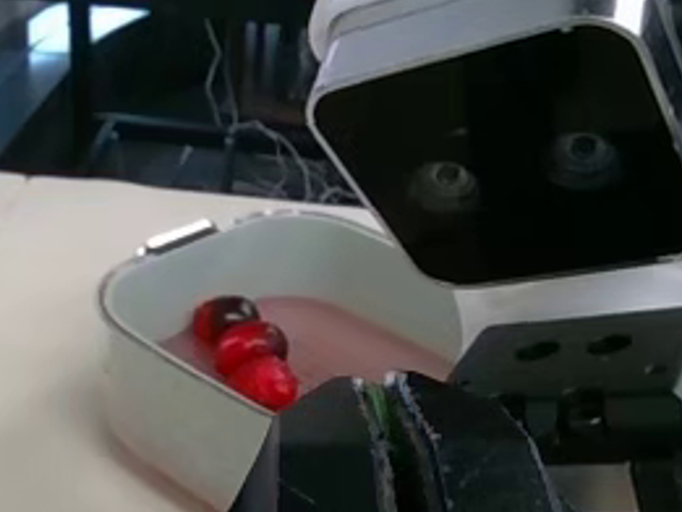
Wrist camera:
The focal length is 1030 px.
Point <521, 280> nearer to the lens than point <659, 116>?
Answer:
No.
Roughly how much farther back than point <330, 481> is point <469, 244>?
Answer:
2.6 inches.
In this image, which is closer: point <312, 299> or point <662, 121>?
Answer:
Point <662, 121>.
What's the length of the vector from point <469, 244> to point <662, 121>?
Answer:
1.2 inches.
